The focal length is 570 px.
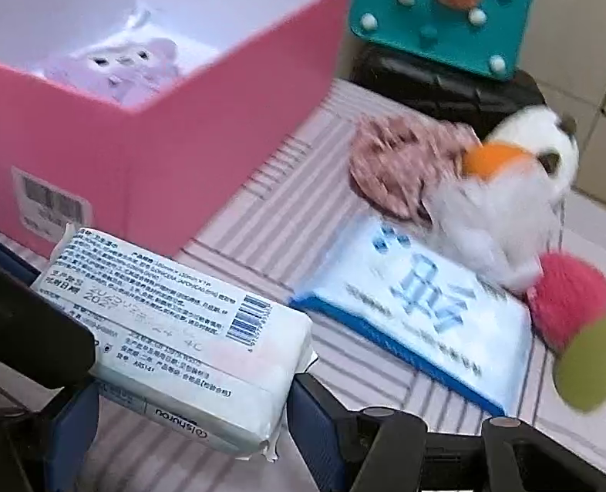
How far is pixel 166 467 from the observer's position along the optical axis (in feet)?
0.71

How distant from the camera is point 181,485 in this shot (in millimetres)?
213

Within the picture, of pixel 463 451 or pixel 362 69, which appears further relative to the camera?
pixel 362 69

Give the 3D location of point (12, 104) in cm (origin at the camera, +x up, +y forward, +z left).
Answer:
(6.3, 22.0, 12.3)

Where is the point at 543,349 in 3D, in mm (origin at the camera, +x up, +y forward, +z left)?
(-60, 321, -147)

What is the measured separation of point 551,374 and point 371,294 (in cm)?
12.3

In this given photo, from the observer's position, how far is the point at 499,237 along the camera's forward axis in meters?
0.33

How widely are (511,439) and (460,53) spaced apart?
931 mm

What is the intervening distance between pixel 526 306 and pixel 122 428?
237 mm

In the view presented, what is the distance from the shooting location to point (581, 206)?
0.46 meters

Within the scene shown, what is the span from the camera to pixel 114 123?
206mm

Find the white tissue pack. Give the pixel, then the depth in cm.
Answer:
[174, 342], 14.3 cm

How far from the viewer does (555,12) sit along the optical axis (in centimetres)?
98.0

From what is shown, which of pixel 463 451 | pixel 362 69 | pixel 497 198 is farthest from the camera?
pixel 362 69

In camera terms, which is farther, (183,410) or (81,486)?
(81,486)

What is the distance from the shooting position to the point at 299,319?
6.08 inches

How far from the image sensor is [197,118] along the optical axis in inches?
10.04

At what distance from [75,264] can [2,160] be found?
13.4 cm
